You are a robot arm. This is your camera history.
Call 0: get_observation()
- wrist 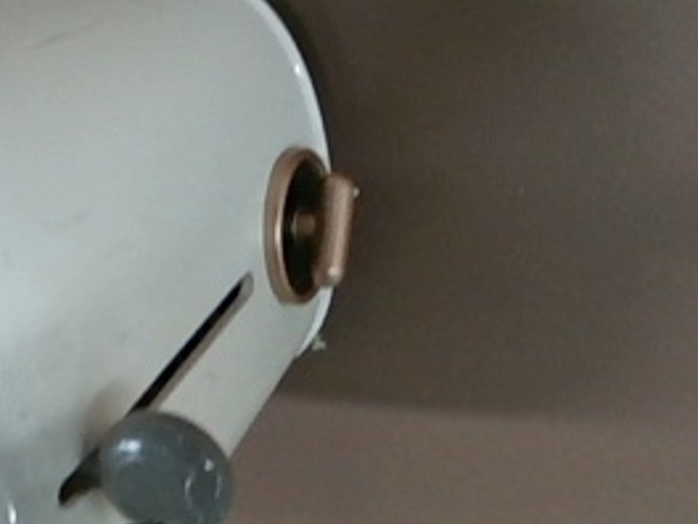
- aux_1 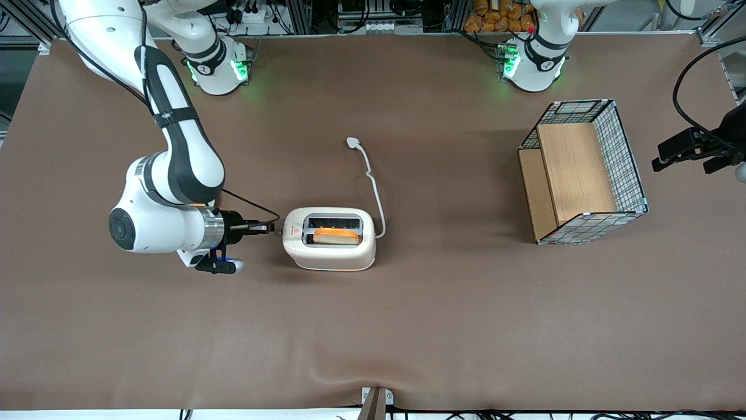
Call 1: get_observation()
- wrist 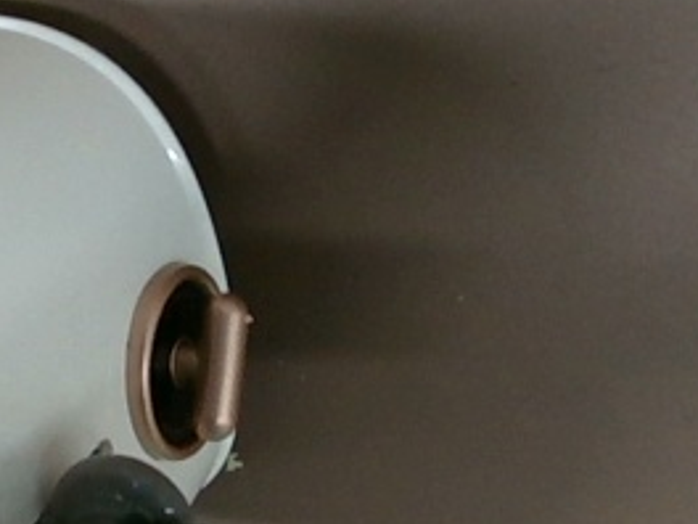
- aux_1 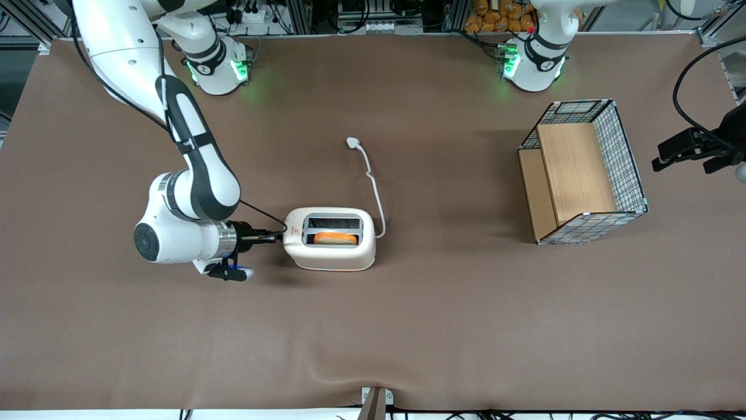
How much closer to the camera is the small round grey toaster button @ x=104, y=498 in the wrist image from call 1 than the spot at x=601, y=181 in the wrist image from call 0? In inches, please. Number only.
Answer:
4.6
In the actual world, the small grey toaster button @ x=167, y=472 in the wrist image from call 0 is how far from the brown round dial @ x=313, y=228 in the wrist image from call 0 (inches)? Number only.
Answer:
4.0
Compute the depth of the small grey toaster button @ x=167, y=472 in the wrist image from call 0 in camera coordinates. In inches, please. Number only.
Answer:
6.6
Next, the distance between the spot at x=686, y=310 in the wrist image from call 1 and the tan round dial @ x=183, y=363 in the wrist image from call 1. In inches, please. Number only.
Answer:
4.1
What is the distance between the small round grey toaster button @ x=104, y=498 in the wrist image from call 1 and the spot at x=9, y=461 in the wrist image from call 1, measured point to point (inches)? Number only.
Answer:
0.6
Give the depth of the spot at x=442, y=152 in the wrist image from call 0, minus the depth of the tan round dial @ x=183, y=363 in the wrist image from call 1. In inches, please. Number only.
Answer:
3.2
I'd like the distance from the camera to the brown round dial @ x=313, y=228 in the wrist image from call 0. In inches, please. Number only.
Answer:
10.1
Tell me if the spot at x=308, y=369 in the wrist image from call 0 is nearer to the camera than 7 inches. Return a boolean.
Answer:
false
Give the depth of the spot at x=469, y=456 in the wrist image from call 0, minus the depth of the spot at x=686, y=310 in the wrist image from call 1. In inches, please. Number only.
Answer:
4.4
